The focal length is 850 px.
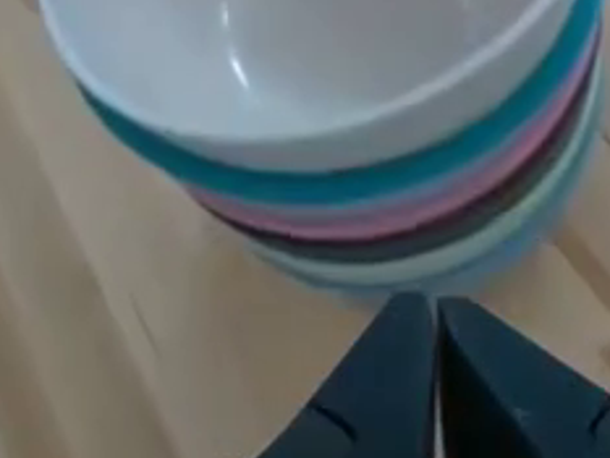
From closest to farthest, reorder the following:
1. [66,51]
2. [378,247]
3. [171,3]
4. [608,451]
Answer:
[608,451], [66,51], [378,247], [171,3]

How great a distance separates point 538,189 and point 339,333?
13.3cm

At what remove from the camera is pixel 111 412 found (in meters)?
0.387

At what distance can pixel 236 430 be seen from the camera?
1.189 ft

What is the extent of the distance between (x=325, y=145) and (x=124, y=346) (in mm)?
233

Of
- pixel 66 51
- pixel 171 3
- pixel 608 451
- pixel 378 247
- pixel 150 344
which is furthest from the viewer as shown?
pixel 150 344

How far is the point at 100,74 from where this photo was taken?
21.5 cm

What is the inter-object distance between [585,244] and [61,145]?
26.8 centimetres

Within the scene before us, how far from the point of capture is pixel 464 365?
8.7cm

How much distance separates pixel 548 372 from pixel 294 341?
287mm

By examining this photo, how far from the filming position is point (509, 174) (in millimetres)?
227

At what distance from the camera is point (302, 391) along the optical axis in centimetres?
35.8

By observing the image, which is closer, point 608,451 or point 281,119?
point 608,451

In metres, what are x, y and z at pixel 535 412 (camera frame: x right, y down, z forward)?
(0.020, 0.016, 0.074)

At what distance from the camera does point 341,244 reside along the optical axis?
241mm

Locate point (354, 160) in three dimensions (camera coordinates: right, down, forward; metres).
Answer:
(0.012, -0.016, 0.199)

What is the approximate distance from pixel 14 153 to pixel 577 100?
320 millimetres

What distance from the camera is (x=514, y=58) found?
0.186 m

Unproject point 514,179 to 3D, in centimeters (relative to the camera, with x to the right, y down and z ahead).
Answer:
(5.8, -1.4, 23.1)

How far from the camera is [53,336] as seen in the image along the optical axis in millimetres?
412

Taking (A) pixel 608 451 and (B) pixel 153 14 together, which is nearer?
(A) pixel 608 451

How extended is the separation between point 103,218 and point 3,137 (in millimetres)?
87
